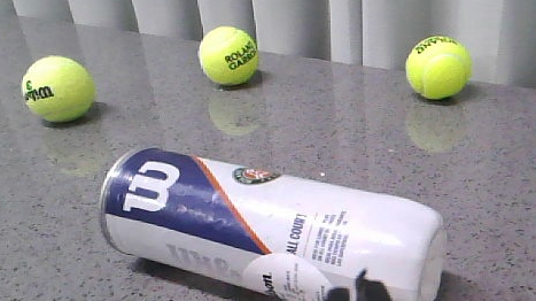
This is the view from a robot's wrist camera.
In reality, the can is three inches wide.
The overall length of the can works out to eight inches.
